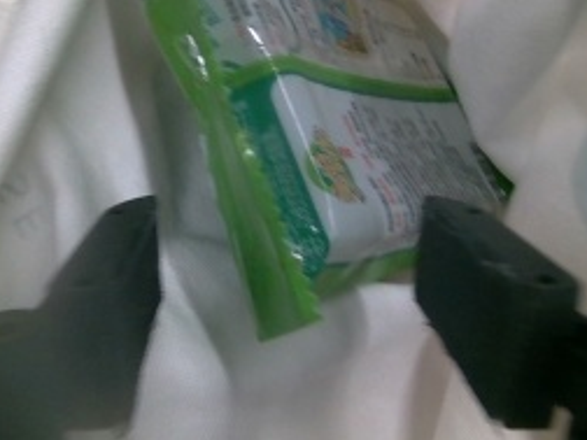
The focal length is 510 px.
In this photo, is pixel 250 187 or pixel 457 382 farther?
pixel 457 382

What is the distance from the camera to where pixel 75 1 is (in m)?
0.117

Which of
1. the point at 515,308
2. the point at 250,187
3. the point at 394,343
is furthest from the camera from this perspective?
the point at 394,343

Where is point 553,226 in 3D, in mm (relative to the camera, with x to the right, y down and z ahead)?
(71, 2, 148)

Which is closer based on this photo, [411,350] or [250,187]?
[250,187]

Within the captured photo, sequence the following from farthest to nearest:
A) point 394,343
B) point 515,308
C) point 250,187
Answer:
point 394,343 → point 250,187 → point 515,308

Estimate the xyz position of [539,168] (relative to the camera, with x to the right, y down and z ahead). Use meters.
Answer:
(0.074, -0.016, 0.160)

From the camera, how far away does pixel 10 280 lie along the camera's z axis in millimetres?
109

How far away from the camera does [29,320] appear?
0.207ft

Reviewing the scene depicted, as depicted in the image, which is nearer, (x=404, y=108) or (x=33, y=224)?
(x=33, y=224)

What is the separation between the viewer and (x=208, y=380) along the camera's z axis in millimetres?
112

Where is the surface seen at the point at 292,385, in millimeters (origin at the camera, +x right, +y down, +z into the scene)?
(-1, 40, 124)

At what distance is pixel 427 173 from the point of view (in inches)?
5.72

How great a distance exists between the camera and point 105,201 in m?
0.125

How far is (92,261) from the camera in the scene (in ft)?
0.238

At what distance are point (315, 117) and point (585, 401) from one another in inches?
3.09

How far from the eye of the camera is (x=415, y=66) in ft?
0.570

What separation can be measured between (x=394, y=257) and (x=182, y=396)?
6.1 centimetres

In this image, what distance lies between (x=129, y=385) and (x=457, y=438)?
0.101 metres

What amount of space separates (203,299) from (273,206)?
0.036 meters

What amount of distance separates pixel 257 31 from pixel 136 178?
0.163 ft

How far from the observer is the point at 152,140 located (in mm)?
142

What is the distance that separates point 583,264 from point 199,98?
0.106m
